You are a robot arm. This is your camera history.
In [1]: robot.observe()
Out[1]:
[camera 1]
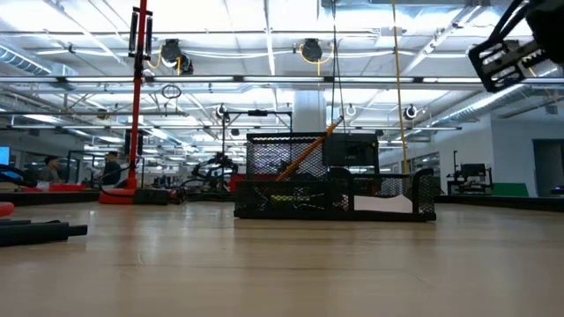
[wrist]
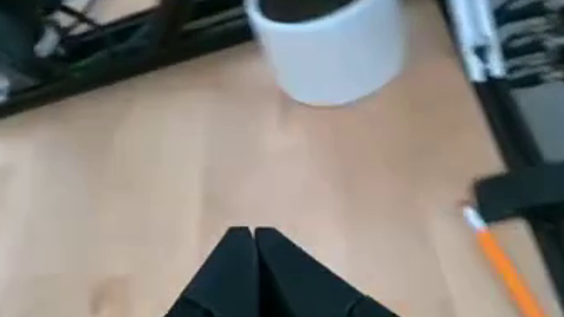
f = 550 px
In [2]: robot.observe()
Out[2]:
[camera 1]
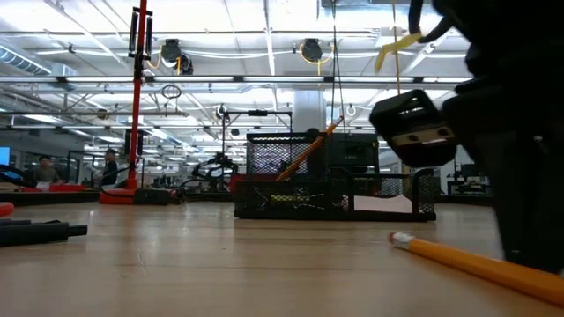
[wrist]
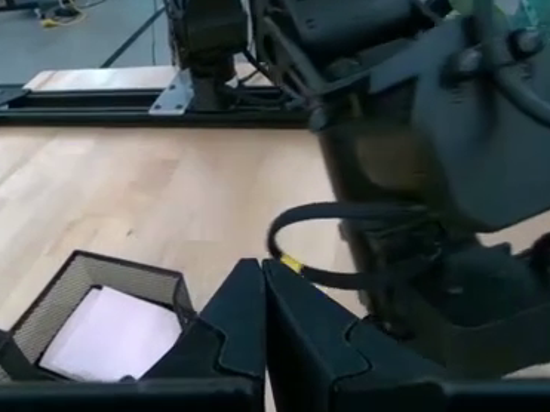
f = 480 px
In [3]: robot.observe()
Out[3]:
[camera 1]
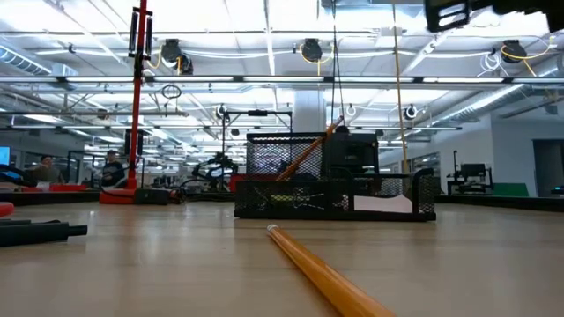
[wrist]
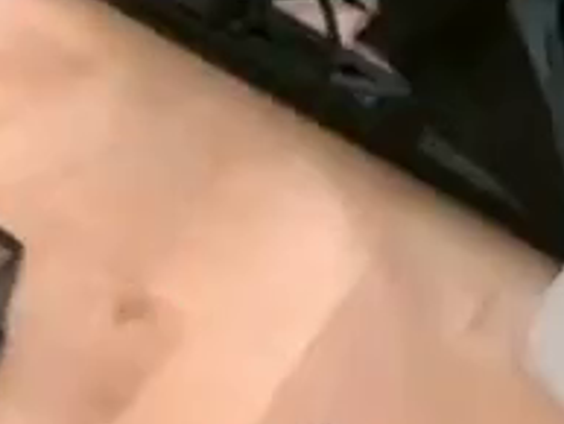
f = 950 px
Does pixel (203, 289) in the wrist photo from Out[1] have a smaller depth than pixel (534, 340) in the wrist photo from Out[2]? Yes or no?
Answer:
yes
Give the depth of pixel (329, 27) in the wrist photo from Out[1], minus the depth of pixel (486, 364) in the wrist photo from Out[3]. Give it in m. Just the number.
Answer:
-0.125
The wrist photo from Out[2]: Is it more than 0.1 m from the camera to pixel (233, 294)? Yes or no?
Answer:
no
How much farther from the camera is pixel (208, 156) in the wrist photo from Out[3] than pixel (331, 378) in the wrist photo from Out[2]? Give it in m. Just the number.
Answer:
0.450
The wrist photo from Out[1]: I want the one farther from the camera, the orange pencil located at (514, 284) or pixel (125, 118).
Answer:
pixel (125, 118)
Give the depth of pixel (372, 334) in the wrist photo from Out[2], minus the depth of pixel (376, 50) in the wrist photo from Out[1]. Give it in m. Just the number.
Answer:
-0.288
